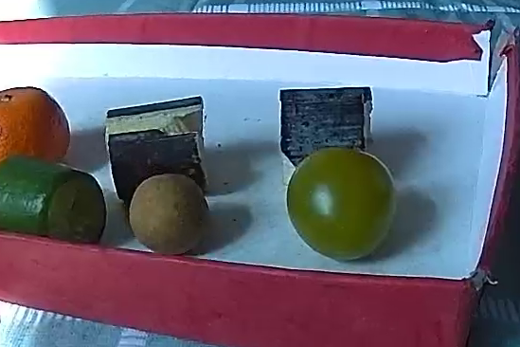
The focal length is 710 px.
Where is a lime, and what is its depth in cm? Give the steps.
Pixel: (341, 194)
Edges: (287, 204), (394, 204)
Size in pixels = 394 − 287 = 107 px
Real size ≈ 3.3 cm
Distance = focal length × real size / size in pixels = 710 × 3.3 / 107 = 21.9 cm
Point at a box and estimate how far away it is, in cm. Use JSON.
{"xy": [399, 310], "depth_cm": 16.3}
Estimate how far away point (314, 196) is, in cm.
21.0
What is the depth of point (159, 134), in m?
0.246
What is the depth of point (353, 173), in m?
0.208
